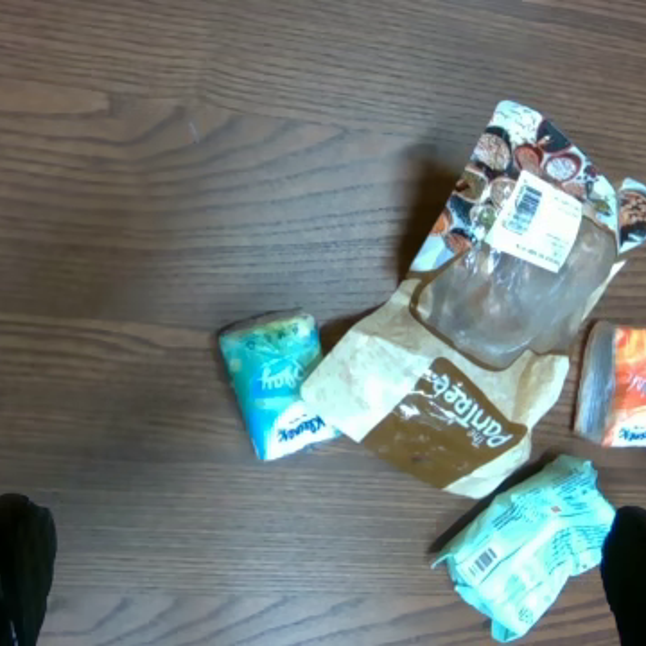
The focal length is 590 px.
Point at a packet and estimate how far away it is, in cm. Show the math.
Position in the image: (530, 544)
Edge pixels: (469, 604), (594, 485)
Apparent size = √((594 - 469)² + (604 - 485)²) = 173 px
Physical size ≈ 11.0 cm
Distance = focal length · physical size / apparent size = 590 · 11.0 / 173 = 37.5 cm
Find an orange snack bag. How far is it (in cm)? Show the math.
Position in the image: (630, 374)
Edge pixels: (621, 446), (637, 328)
Apparent size = √((637 - 621)² + (446 - 328)²) = 119 px
Physical size ≈ 7.3 cm
Distance = focal length · physical size / apparent size = 590 · 7.3 / 119 = 36.2 cm
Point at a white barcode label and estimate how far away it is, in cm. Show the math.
Position in the image: (533, 230)
Edge pixels: (521, 258), (555, 189)
Apparent size = √((555 - 521)² + (258 - 189)²) = 77 px
Physical size ≈ 3.8 cm
Distance = focal length · physical size / apparent size = 590 · 3.8 / 77 = 29.1 cm
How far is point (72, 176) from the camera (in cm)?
31.4
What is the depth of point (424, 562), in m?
0.373
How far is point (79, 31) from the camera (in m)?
0.307
